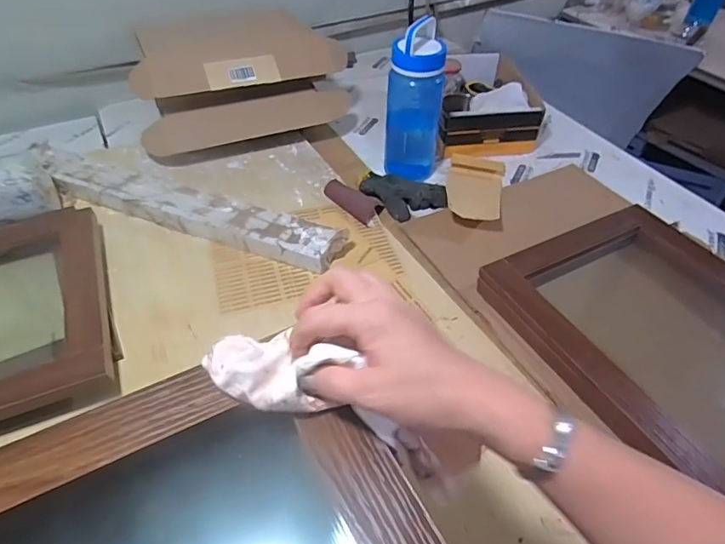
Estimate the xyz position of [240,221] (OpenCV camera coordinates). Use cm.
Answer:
(-20.4, -8.4, 81.3)

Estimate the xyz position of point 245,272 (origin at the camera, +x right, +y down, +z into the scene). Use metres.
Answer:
(-0.190, 0.000, 0.788)

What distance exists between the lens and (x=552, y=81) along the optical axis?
153.1 centimetres

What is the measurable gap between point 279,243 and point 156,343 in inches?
9.31

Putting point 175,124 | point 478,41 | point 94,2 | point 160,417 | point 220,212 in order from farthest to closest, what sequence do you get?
point 478,41 → point 94,2 → point 175,124 → point 220,212 → point 160,417

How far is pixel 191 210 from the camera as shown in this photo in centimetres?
83.0

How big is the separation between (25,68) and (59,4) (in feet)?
0.525

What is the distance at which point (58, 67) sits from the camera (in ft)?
3.656

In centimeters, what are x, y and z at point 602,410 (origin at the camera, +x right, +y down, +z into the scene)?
(29.8, 17.2, 61.1)

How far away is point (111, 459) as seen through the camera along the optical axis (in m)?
0.310

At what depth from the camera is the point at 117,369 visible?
65.6 centimetres

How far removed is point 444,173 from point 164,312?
2.026 ft

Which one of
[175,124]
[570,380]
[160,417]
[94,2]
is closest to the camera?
[160,417]

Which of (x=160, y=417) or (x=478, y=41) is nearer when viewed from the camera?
(x=160, y=417)

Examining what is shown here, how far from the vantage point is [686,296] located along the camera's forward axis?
77.0 cm

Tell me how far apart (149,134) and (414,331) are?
866mm

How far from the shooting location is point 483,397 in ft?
0.891

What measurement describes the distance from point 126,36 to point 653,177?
124.8 centimetres

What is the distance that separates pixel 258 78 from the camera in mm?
980

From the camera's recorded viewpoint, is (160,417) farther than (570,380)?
No

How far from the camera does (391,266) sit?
80.0cm

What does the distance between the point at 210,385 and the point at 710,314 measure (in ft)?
2.464
